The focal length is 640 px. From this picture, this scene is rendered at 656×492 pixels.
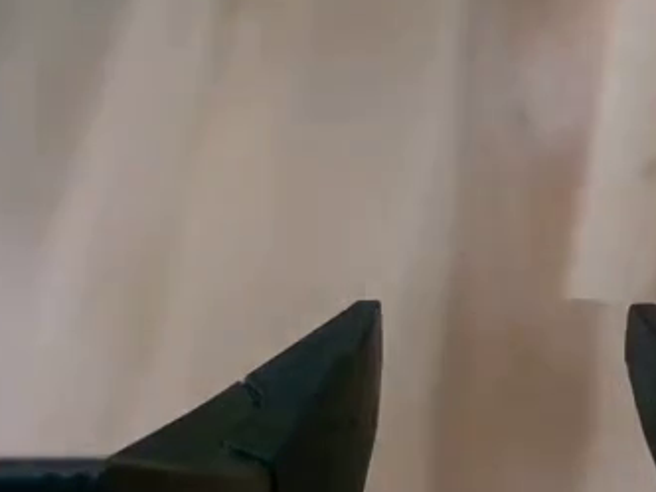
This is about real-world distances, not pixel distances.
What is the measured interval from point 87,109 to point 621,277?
163 mm

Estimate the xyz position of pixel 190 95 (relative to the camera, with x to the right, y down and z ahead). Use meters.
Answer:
(-0.039, -0.044, 0.198)

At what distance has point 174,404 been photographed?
187mm

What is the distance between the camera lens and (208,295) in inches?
7.48

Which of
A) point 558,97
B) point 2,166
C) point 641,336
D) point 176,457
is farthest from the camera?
point 2,166

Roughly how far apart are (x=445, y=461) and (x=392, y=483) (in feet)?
0.05

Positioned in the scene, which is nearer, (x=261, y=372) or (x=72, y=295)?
(x=261, y=372)

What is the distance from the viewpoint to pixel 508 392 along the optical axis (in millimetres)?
173

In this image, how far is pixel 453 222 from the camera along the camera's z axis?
18.2 centimetres

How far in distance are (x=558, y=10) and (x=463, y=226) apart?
7.3cm

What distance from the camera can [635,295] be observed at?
171mm

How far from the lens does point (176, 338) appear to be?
7.47 inches

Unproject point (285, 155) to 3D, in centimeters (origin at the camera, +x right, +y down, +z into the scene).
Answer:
(-1.1, -2.7, 19.2)

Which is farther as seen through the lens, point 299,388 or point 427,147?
point 427,147

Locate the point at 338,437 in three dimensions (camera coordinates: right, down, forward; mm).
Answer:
(2, 26, 87)

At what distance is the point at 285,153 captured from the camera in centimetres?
19.2

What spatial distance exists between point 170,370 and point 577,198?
0.410ft

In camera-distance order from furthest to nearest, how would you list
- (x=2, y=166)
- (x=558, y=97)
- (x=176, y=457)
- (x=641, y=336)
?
(x=2, y=166)
(x=558, y=97)
(x=641, y=336)
(x=176, y=457)

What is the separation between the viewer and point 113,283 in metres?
0.19

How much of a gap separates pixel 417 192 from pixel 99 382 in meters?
0.10

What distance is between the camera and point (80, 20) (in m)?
0.21

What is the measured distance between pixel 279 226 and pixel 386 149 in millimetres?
38

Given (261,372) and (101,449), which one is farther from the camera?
(101,449)
